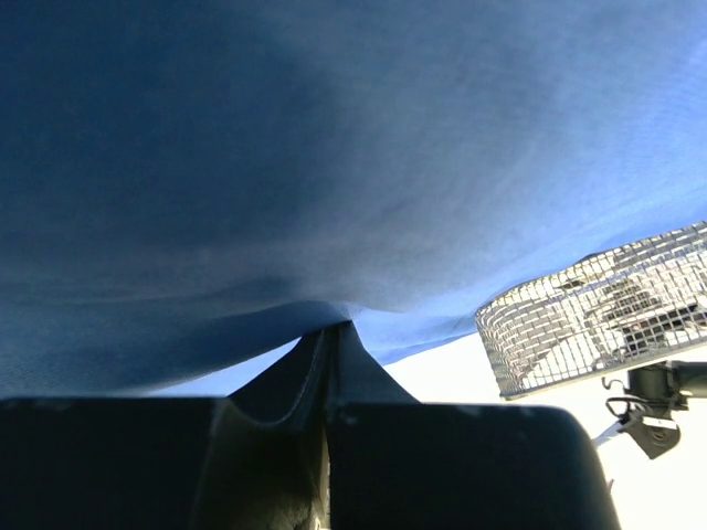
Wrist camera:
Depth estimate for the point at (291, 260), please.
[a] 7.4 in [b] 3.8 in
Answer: [b]
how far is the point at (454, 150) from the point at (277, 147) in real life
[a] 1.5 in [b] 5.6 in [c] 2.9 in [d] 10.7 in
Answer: [a]
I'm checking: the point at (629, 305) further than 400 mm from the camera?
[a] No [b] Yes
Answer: [a]
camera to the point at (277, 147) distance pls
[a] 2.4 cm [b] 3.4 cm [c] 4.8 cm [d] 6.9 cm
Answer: [d]
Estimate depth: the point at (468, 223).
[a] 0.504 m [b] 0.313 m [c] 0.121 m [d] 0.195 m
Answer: [c]
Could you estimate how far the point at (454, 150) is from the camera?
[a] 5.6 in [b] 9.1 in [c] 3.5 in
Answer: [c]
